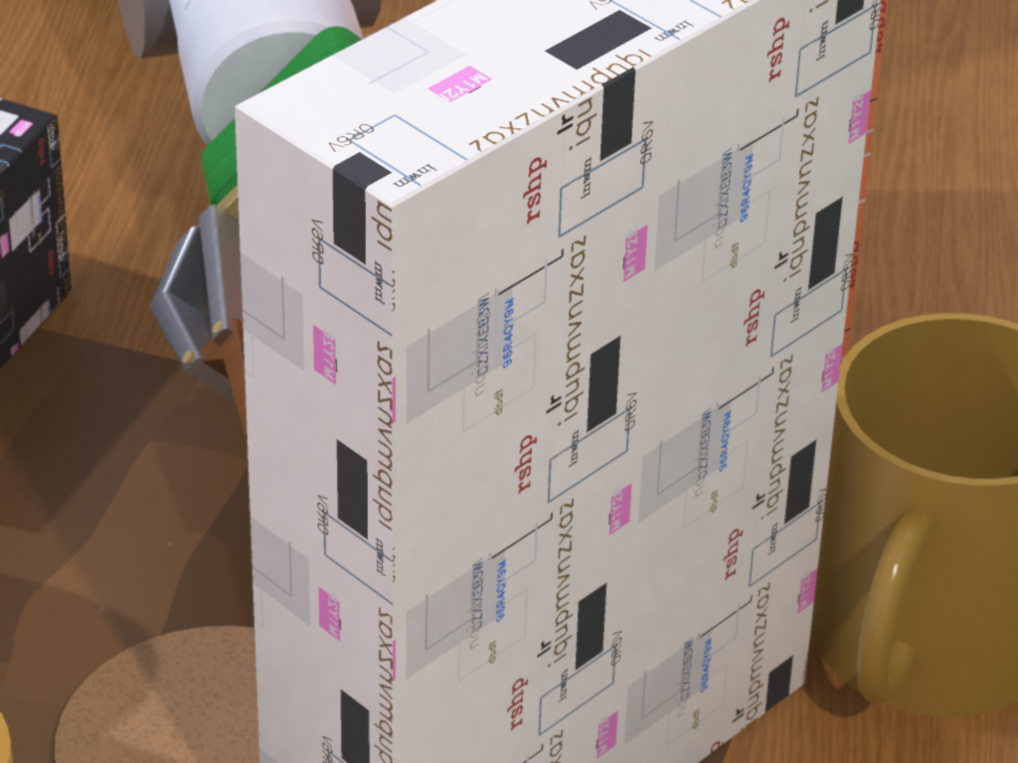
A straight line from the mug seen at (922, 523) to point (115, 261) would be thirty-seven centimetres long.
For point (243, 466) versus point (391, 632), closer to the camera is point (391, 632).
The distance from point (271, 354) to point (346, 447) is three centimetres.
The distance between the lens and the mug seen at (922, 523) is one hundred one centimetres.
As the crow flies, point (243, 466) to point (391, 632) is twenty-eight centimetres.
In this photo, of point (115, 261) and point (614, 651), the one closer to the camera is point (614, 651).
Along the camera's viewing axis, point (271, 354) is eighty-six centimetres out.
Along the camera's viewing axis, point (346, 447) is eighty-six centimetres out.
